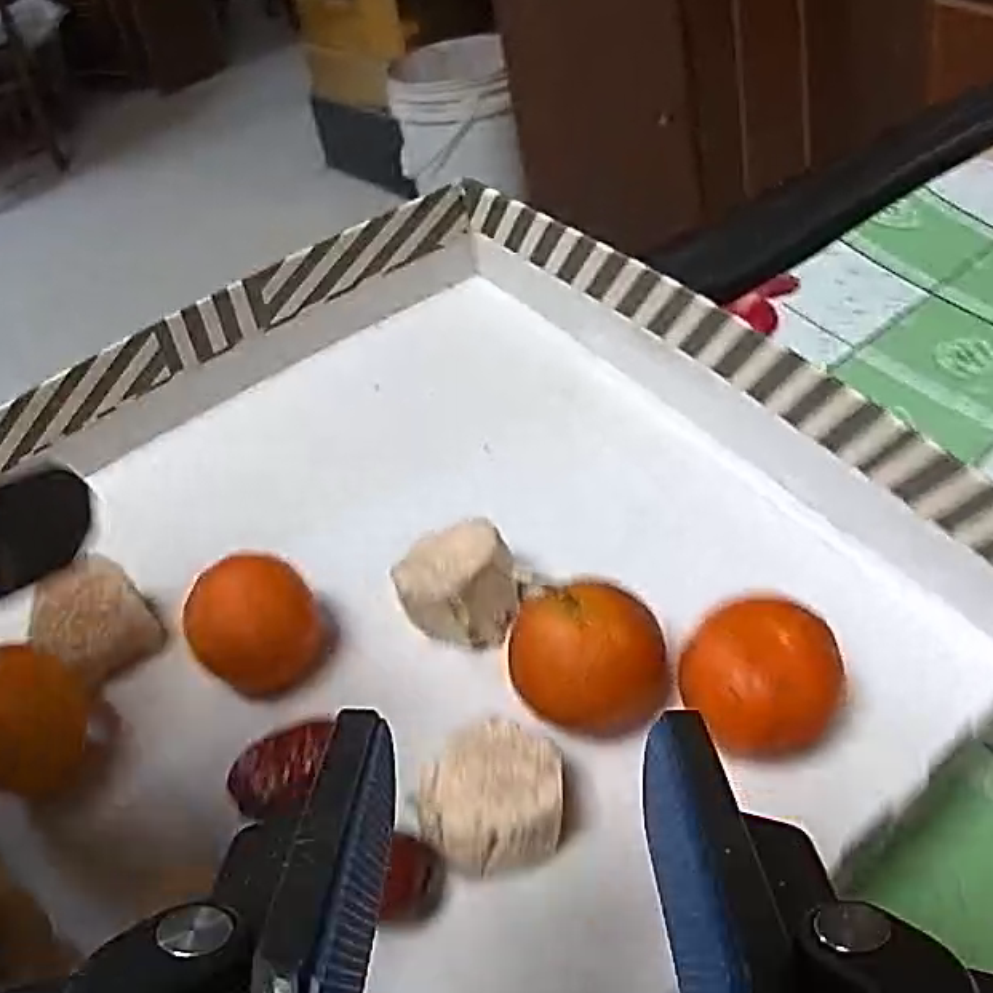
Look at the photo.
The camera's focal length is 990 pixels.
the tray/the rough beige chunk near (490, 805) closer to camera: rough beige chunk
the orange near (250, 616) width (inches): 1
